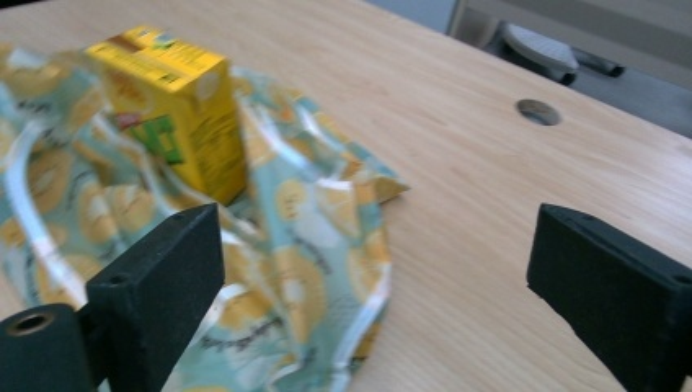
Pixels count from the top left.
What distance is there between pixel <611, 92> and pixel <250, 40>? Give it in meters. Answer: Around 1.800 m.
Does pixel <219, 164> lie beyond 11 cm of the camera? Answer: Yes.
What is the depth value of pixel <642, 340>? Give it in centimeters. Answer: Around 6.4 cm.
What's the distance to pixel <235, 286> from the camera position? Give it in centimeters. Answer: Around 21.1 cm.
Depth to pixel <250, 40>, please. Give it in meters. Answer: Around 0.430 m.
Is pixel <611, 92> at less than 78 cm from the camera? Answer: No.
